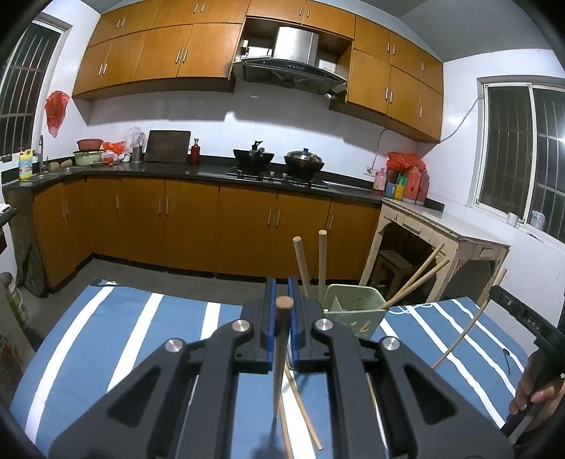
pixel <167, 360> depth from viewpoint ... 5.0 centimeters.
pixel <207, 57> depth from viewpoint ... 115.2 centimeters.
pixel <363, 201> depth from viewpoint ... 149.0 centimeters.
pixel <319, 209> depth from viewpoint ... 147.1 centimeters.
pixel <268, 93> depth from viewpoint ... 164.4 centimeters.
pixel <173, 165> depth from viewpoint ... 155.9 centimeters.
